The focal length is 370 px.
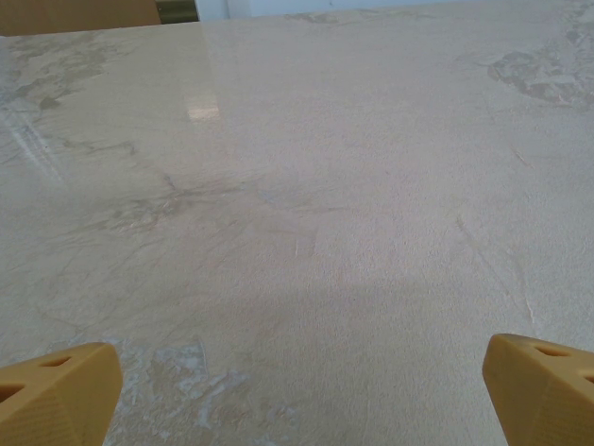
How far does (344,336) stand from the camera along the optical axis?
167 millimetres

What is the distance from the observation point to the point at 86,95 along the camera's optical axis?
0.30 meters

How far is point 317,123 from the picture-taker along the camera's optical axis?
26.6cm

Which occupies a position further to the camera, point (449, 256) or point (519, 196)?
point (519, 196)

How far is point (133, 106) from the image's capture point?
0.29 meters

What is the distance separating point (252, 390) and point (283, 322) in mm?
32

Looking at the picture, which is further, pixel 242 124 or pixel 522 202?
pixel 242 124

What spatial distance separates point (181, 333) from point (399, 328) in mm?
101

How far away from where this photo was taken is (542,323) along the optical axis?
6.61 inches

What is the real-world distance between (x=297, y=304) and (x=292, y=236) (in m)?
0.04

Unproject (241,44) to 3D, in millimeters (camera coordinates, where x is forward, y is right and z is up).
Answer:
(344, -53, 168)

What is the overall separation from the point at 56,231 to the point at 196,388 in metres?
0.13

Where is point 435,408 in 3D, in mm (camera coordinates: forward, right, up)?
(148, 56, -75)

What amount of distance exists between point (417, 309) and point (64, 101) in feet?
1.01

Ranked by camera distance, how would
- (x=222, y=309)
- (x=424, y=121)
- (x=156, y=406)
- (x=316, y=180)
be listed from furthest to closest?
1. (x=424, y=121)
2. (x=316, y=180)
3. (x=222, y=309)
4. (x=156, y=406)

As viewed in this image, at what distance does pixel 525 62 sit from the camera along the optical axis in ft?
1.01

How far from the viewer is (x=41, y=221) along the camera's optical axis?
21.6 centimetres

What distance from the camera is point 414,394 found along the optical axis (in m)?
0.15

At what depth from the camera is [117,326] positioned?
0.17m

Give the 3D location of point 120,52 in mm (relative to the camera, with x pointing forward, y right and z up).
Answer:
(344, -168, 162)

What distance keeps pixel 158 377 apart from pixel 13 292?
0.312 feet

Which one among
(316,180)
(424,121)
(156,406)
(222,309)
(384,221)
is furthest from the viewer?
(424,121)

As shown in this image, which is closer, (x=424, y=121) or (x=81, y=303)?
(x=81, y=303)
